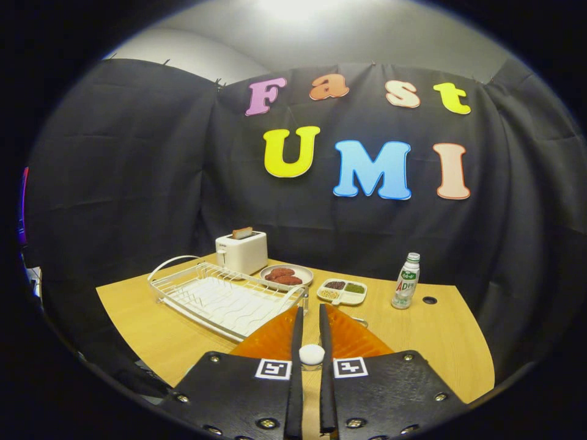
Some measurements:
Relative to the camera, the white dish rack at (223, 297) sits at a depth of 54.0 cm.
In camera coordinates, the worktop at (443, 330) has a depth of 32.9 cm.
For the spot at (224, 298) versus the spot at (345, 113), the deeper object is the spot at (345, 113).
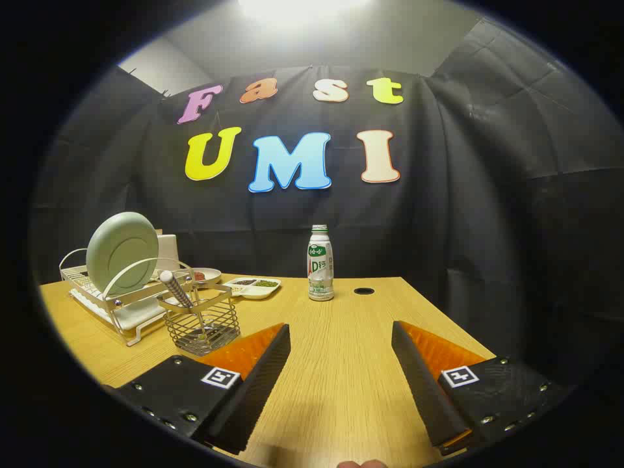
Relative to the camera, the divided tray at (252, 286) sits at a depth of 54.7 cm.
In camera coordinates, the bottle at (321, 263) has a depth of 47.3 cm.
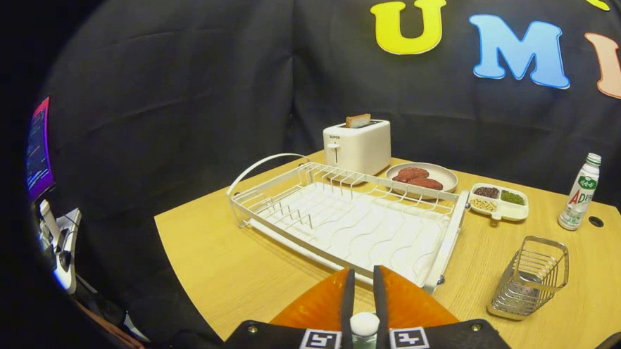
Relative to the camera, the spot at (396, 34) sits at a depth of 65.6 cm.
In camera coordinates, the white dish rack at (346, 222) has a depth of 43.2 cm.
